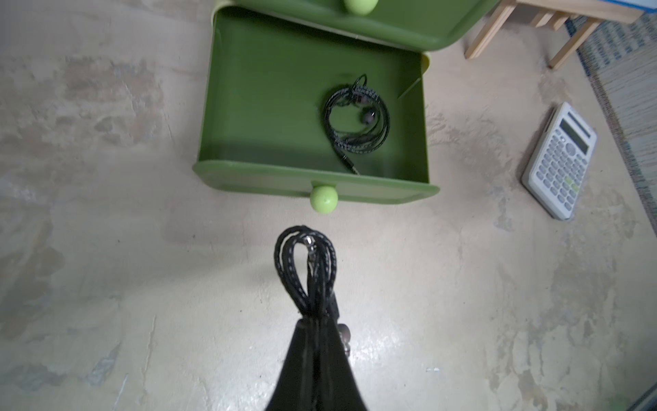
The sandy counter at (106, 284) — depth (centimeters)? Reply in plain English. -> The depth is 17.2 cm.
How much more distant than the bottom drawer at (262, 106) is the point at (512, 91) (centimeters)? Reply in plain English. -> Estimated 11.7 cm.
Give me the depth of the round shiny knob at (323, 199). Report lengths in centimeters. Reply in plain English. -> Maybe 18.2 cm.
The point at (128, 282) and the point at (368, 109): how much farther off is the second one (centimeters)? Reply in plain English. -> Depth difference is 7.8 cm.
